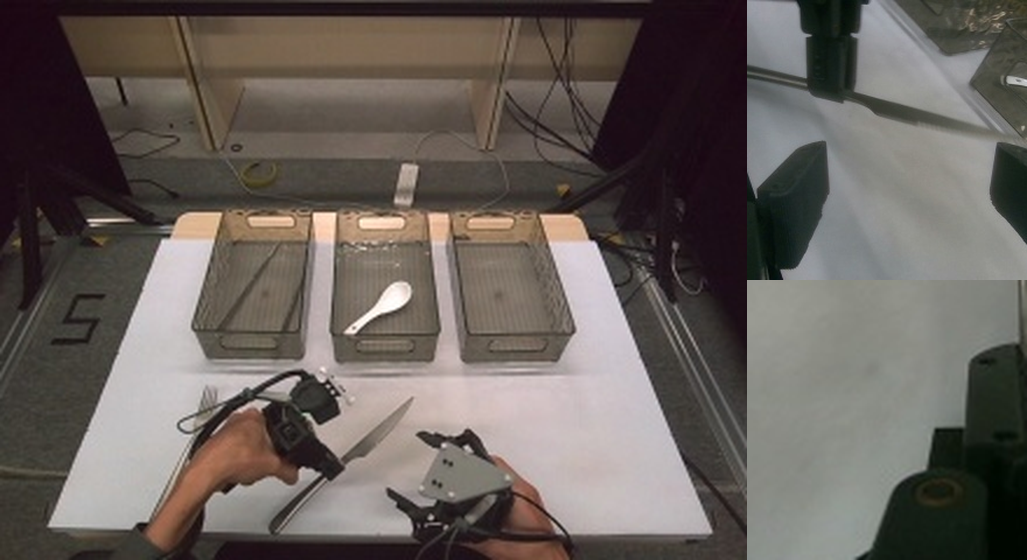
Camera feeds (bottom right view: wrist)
(1) Pixel (983,413) vs pixel (790,334), which is nearer the lens?
Solution: pixel (983,413)
(2) Need depth of pixel (860,466) from the camera. Give it in mm.
Solution: 142
(3) How far does pixel (756,328) lie from the point of view of this shot in mm?
Solution: 135
(4) Is pixel (821,337) at less than 300 millimeters from the camera?
Solution: Yes
